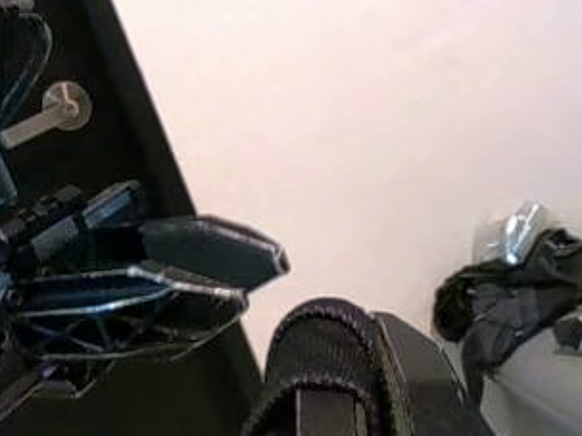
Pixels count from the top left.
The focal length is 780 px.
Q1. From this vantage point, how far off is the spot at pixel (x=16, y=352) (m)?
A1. approximately 0.252 meters

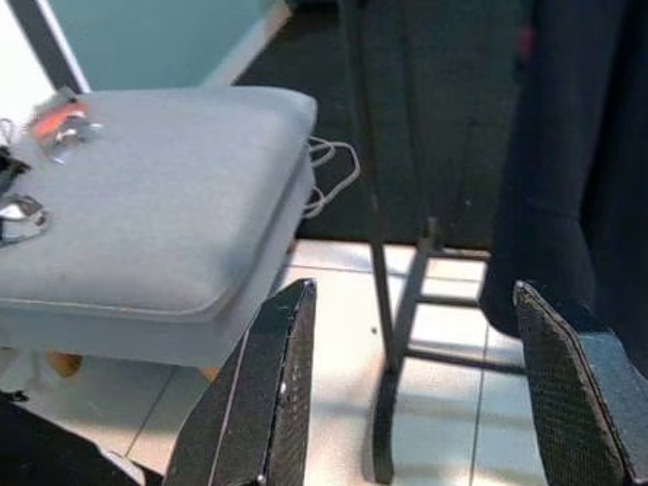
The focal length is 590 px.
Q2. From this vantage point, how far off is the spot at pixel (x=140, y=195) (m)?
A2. approximately 0.899 meters

